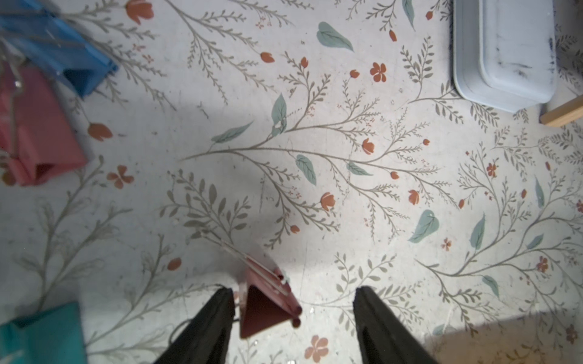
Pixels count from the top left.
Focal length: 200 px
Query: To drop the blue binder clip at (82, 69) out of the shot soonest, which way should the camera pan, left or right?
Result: Right
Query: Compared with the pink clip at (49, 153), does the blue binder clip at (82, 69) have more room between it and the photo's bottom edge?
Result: Yes
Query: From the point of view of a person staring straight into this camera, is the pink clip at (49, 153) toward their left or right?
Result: Right
